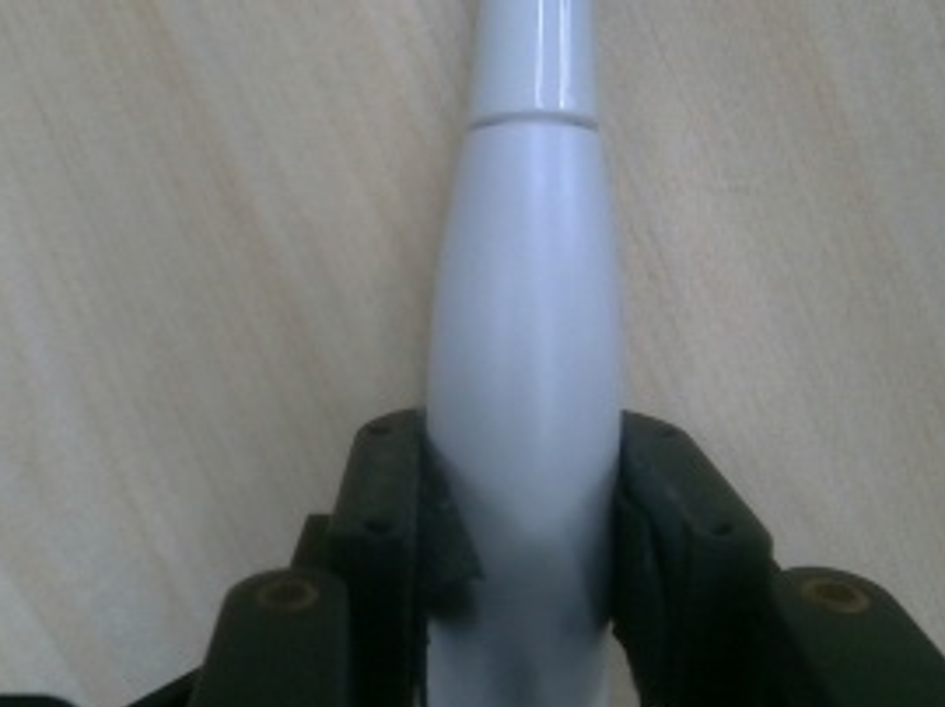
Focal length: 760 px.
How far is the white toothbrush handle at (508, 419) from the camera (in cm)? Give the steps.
Real span ≈ 2.2 cm
Edge pixels: (427, 418), (616, 422)
Apparent span = sqrt((616 - 427)^2 + (422 - 418)^2) = 189 px
Distance from the camera = focal length * real span / apparent span = 760 * 2.2 / 189 = 8.8 cm
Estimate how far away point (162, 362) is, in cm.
11.6
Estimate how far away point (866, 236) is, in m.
0.11
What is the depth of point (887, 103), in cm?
11.1
